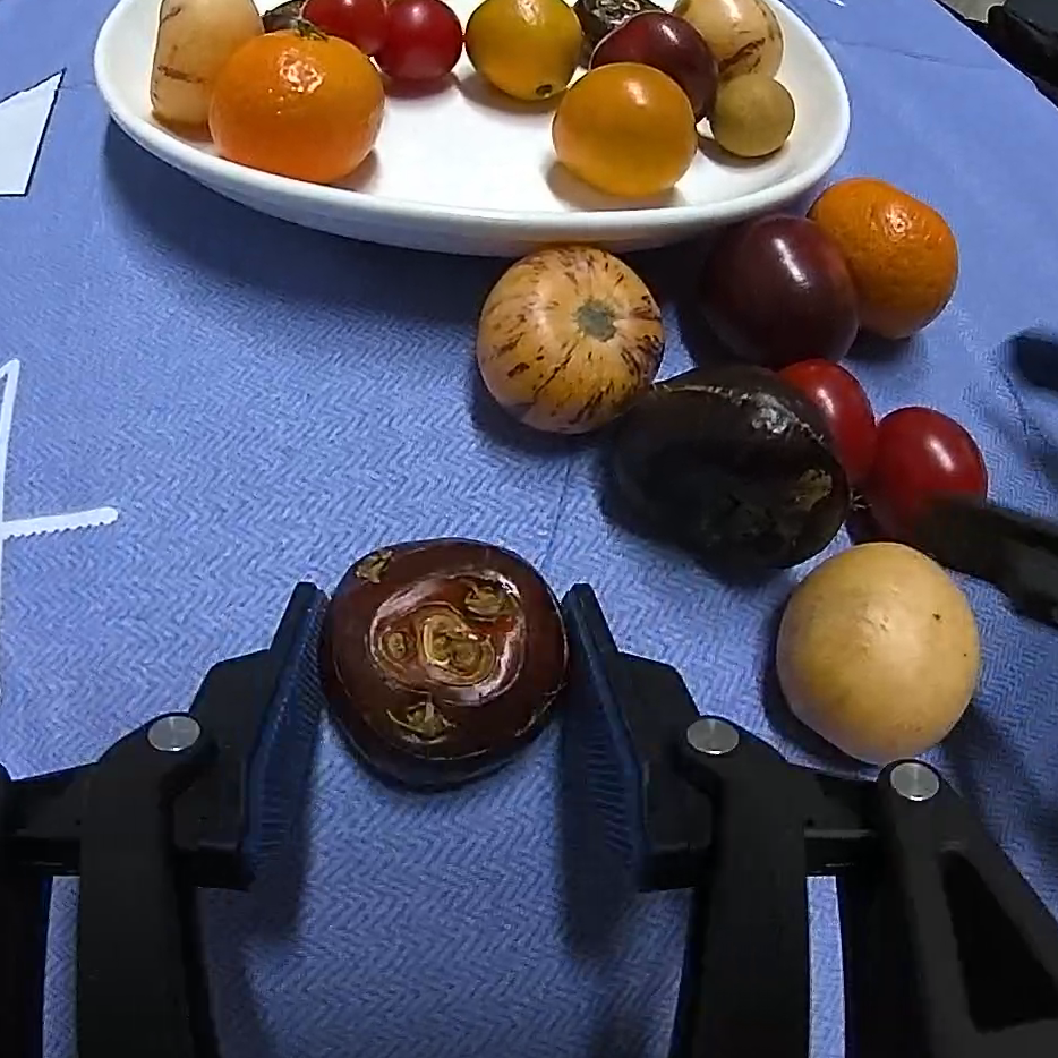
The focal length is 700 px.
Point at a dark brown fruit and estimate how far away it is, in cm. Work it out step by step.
Pixel: (445, 649)
Endpoints: (324, 685), (564, 637)
Span in the image = sqrt((564 - 324)**2 + (685 - 637)**2) = 245 px
Actual span ~ 4.0 cm
Depth = focal length * actual span / span in the image = 700 * 4.0 / 245 = 11.4 cm
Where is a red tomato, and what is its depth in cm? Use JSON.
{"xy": [849, 415], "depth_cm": 12.6}
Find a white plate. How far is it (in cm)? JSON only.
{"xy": [464, 175], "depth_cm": 18.7}
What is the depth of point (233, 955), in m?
0.09
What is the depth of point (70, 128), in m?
0.21
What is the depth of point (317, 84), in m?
0.15
